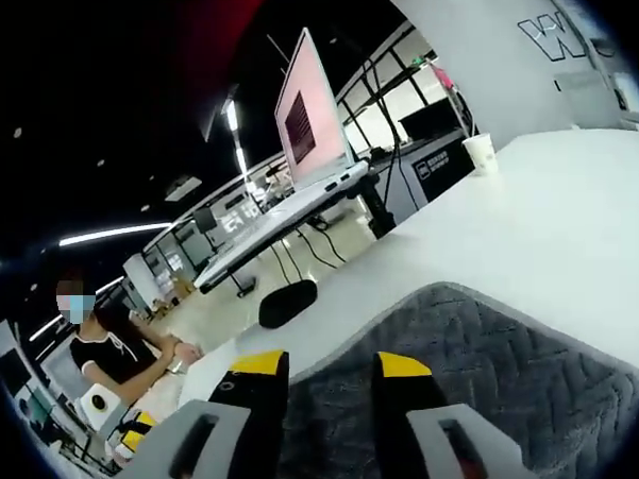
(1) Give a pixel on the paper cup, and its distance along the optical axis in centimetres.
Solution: [484, 153], 35.9 cm
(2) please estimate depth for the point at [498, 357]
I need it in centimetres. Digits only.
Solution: 9.1
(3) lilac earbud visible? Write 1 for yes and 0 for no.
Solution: 0
